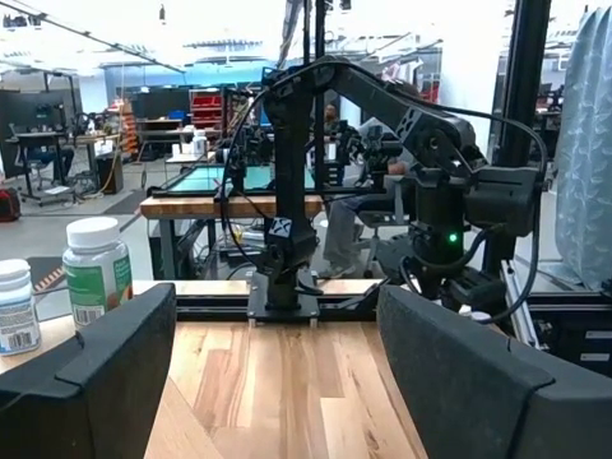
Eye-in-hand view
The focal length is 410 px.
Question: I want to touch the small white bottle @ (13, 316). How should I move, in my own frame? Report lengths in inches. Format: JSON Count right and down and forward as positive.
Answer: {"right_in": -9, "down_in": 6, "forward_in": 10}

Question: How much more forward travel do the fingers need to be level with the cap @ (84, 236)? Report lengths in inches. Format: JSON
Answer: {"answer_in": 11}

